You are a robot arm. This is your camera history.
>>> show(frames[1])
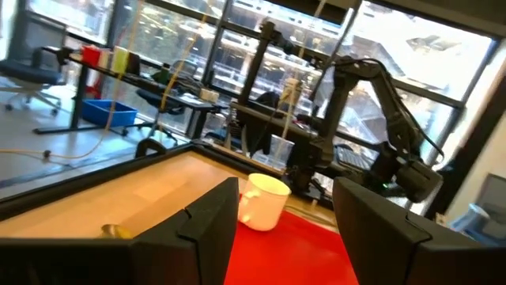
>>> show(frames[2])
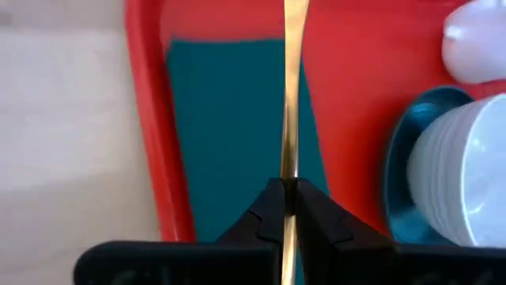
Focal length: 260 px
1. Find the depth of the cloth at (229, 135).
The cloth at (229, 135) lies at roughly 21 centimetres from the camera.
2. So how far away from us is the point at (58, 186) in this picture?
In camera coordinates, the point at (58, 186) has a depth of 17 centimetres.
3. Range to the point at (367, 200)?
The distance between the lens and the point at (367, 200) is 28 centimetres.
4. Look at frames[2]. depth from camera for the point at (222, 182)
Relative to the camera, the point at (222, 182) sits at a depth of 21 centimetres.
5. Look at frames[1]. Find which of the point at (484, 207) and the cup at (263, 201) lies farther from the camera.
Looking at the point at (484, 207) and the cup at (263, 201), the one further back is the point at (484, 207).
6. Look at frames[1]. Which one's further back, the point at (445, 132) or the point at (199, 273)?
Of the point at (445, 132) and the point at (199, 273), the one farther from the camera is the point at (445, 132).
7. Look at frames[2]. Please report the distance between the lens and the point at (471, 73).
The point at (471, 73) appears at a camera distance of 30 centimetres.
